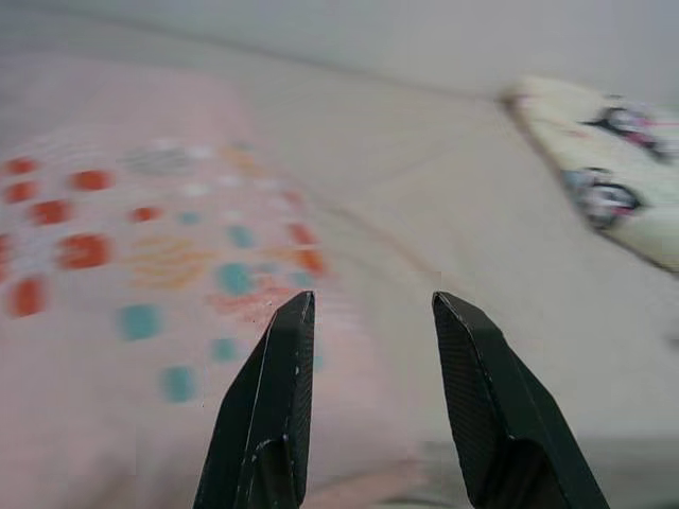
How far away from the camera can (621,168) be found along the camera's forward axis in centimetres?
91.1

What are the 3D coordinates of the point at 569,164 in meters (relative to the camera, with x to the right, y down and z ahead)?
(0.475, -0.177, 0.889)

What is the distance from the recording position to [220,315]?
1.029 ft

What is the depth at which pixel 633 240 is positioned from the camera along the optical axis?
80.0cm

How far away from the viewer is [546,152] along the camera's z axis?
3.054 feet

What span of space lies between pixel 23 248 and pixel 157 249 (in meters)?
0.092

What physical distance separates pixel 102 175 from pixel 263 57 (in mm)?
681

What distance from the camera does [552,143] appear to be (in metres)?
0.937

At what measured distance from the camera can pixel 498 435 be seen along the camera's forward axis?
70mm

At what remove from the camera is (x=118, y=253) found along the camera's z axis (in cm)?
32.1

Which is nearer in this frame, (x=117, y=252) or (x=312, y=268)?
(x=117, y=252)

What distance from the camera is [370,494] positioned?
0.394 metres

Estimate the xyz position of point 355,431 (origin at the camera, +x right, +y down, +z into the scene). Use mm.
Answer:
(11, 146, 342)

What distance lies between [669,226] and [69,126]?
95.7 cm

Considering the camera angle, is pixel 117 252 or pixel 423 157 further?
pixel 423 157

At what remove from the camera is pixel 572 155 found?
0.908m

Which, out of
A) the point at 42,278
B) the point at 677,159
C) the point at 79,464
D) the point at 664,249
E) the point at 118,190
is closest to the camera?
the point at 79,464

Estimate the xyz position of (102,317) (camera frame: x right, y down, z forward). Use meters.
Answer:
(-0.165, 0.047, 0.291)

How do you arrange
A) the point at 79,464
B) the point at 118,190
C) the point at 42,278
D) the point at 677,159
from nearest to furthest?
the point at 79,464, the point at 42,278, the point at 118,190, the point at 677,159

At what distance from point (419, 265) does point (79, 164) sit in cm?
43.1

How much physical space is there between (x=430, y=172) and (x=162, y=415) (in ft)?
2.166

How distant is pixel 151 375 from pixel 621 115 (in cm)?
122.2

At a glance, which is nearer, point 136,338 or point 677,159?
point 136,338
